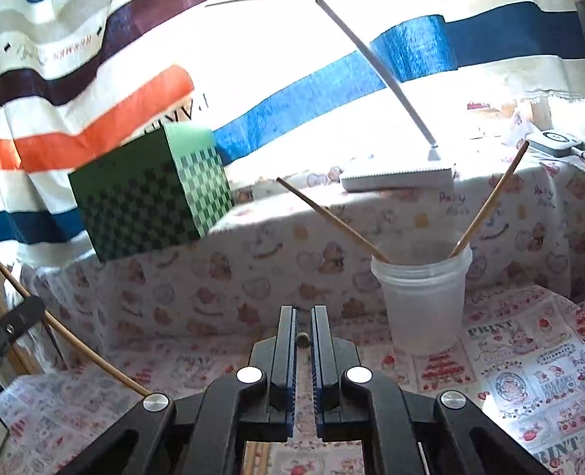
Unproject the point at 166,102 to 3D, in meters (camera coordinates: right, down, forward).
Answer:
(-0.200, -0.211, 0.418)

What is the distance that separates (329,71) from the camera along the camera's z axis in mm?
364

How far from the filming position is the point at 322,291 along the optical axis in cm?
35.4

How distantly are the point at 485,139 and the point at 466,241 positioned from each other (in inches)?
10.17

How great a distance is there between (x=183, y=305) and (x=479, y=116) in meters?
0.53

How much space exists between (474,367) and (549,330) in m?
0.10

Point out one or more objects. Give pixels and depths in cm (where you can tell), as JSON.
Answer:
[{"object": "clear plastic cup", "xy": [421, 299]}, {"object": "white desk lamp", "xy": [397, 177], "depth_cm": 30.1}, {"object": "green checkered box", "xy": [148, 204], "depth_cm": 31.9}]

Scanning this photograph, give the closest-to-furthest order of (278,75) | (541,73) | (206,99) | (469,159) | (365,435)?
(365,435) → (541,73) → (469,159) → (278,75) → (206,99)

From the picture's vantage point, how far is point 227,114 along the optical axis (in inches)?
16.77

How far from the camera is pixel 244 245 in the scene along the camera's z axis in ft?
1.14

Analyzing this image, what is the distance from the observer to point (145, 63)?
1.145 ft

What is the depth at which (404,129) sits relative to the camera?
14.93 inches

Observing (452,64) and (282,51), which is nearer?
(452,64)

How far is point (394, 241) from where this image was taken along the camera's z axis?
321 millimetres

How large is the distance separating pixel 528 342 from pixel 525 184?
17.7 cm

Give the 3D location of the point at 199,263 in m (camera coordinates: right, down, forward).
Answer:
(-0.114, 0.032, 0.362)

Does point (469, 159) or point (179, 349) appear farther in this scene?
point (179, 349)

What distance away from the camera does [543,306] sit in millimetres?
241
